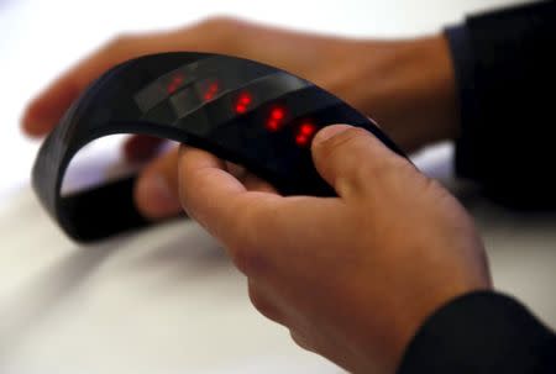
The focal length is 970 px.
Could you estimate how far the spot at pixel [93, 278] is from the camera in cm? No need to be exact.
Its depth is about 55 centimeters.
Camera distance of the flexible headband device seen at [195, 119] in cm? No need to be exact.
The flexible headband device seen at [195, 119] sits about 45 centimeters away.
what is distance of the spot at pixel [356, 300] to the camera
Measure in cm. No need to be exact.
Estimated at 38 centimeters.
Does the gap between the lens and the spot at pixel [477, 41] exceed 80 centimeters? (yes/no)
No
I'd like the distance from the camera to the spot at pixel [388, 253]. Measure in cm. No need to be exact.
Roughly 38 centimeters.
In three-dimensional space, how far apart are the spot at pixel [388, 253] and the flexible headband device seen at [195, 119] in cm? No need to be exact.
approx 12 centimeters
